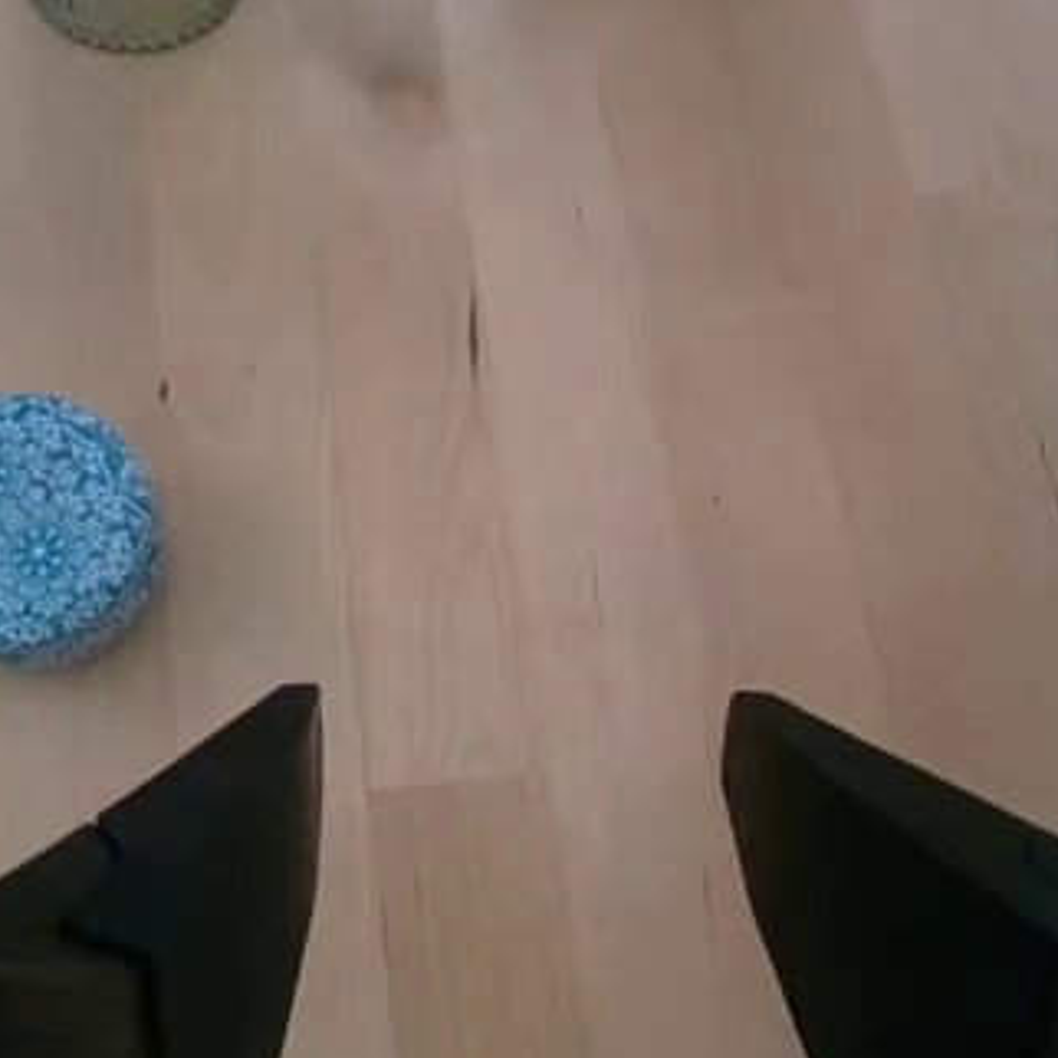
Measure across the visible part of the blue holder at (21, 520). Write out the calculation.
True size: about 6.2 cm
Opposite edges: (16, 395), (16, 662)
Size in the image = 662 - 395 = 267 px
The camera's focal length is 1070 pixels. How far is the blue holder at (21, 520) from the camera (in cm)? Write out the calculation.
Depth = focal length * true size / size in the image = 1070 * 6.2 / 267 = 24.8 cm
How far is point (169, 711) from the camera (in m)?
0.271
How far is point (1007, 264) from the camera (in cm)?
32.9
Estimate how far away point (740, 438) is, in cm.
30.5
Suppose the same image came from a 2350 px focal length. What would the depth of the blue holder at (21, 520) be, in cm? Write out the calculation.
Depth = focal length * true size / size in the image = 2350 * 6.2 / 267 = 54.6 cm
